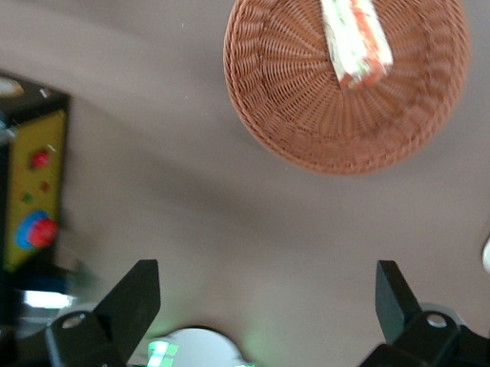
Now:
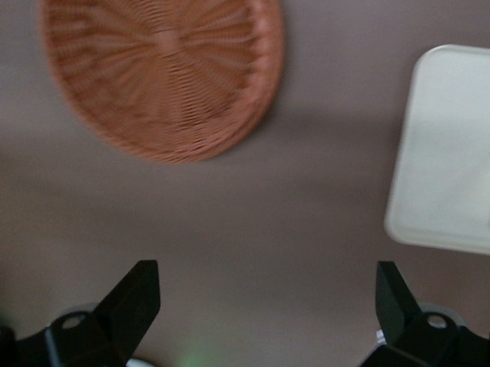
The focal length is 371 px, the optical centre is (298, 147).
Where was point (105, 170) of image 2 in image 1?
[233, 160]
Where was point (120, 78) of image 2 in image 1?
[280, 82]
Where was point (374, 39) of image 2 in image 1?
out of view
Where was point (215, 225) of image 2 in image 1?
[325, 228]
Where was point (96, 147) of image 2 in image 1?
[231, 138]
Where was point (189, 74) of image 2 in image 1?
[348, 93]
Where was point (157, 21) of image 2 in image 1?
hidden
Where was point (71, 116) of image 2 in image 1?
[213, 105]
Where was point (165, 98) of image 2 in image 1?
[318, 110]
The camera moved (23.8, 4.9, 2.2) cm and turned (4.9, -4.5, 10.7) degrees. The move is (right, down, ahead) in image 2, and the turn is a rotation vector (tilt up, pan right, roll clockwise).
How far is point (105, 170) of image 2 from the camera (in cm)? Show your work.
Same point in image 1: (233, 160)
Lens distortion: small
Corrected for the turn = (233, 160) rotated by (-4.9, 4.5, -10.7) degrees = (269, 201)
Disparity in x = 269 - 105 = 164 px
Pixels from centre = 269 - 298 = -29 px
Depth = (focal length * move right - pixels from centre * move ahead) / disparity = (371 * 23.8 - (-29) * 2.2) / 164 = (8829.8 - (-63.8)) / 164 = 8893.6 / 164 = 54.2 cm
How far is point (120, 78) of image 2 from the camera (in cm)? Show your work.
Same point in image 1: (280, 82)
Lens distortion: small
Corrected for the turn = (280, 82) rotated by (-4.9, 4.5, -10.7) degrees = (300, 116)
Disparity in x = 300 - 120 = 180 px
Pixels from centre = 300 - 298 = 2 px
Depth = (focal length * move right - pixels from centre * move ahead) / disparity = (371 * 23.8 - 2 * 2.2) / 180 = (8829.8 - 4.4) / 180 = 8825.4 / 180 = 49.0 cm
